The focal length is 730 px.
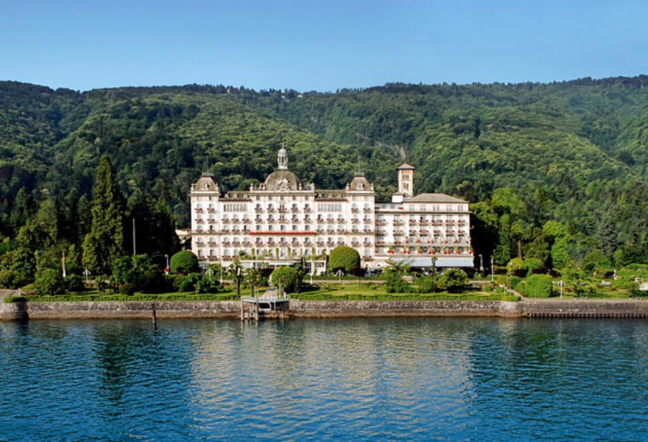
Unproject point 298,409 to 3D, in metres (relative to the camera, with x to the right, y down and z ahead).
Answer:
(-1.80, 13.32, 52.03)

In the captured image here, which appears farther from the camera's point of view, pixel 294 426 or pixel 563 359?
pixel 563 359

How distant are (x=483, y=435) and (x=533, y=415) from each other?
18.5 feet

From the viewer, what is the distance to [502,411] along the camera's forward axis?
170 feet

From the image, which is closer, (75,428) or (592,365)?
(75,428)

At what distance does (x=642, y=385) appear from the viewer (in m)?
57.8

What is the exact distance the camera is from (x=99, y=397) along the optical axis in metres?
55.7

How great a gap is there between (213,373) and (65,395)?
11834 mm

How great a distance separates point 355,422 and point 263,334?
30.1 metres

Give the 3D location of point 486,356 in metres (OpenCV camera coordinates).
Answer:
(14.77, 12.36, 66.88)

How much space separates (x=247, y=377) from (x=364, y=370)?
998cm

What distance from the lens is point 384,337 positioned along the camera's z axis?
250 feet

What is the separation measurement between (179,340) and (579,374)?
3845 centimetres

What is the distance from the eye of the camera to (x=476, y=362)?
2557 inches

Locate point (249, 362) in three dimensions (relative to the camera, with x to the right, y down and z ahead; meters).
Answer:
(-6.55, 12.47, 65.00)

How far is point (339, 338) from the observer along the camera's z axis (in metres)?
75.2

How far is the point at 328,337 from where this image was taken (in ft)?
250

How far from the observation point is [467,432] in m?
47.9

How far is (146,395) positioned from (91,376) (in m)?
7.87

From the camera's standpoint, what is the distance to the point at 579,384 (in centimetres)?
5788
